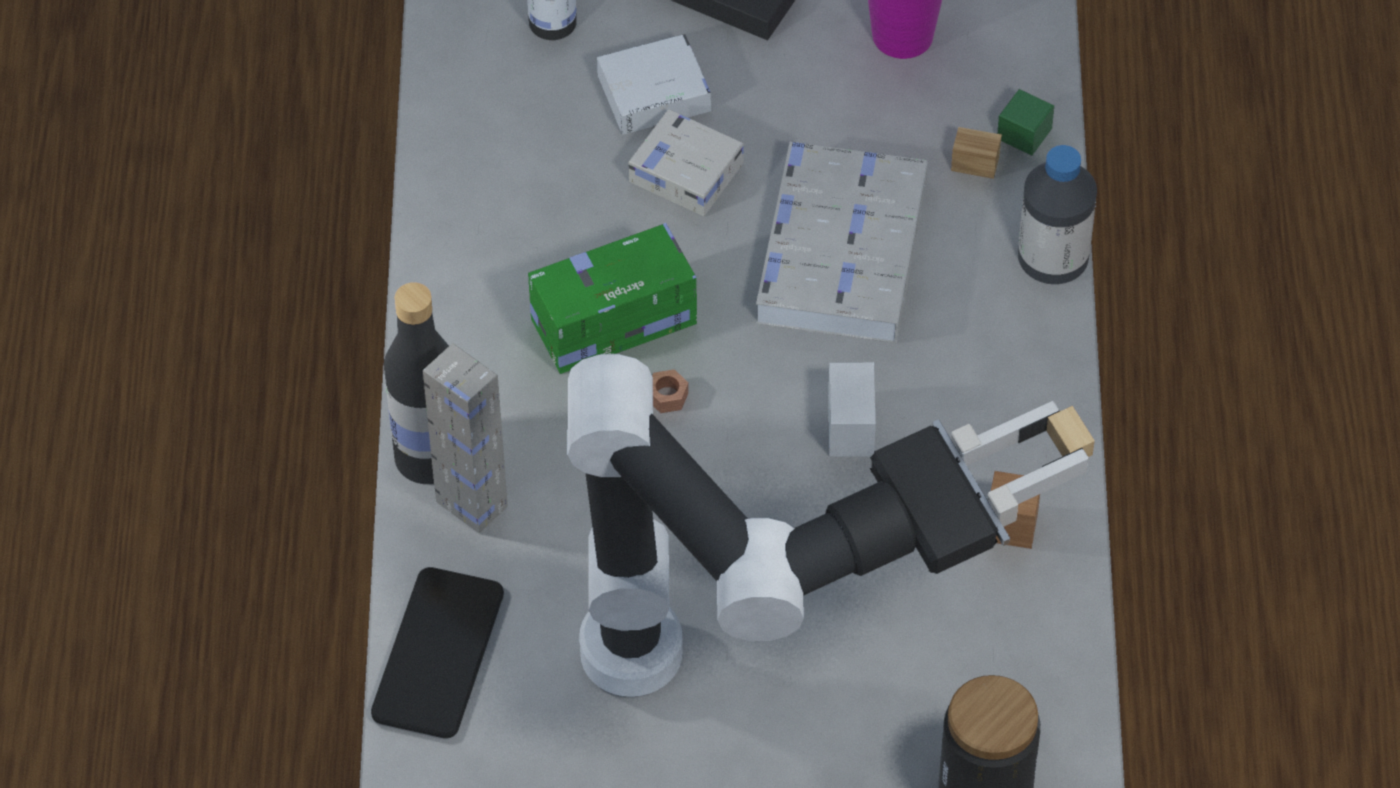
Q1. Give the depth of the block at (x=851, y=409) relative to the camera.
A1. That's 11.8 ft.

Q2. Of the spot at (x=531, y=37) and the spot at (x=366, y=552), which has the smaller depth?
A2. The spot at (x=531, y=37), by the look of it.

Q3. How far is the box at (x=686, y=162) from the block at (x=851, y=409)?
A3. I get 1.0 ft.

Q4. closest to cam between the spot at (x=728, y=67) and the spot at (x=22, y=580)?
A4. I'd say the spot at (x=728, y=67).

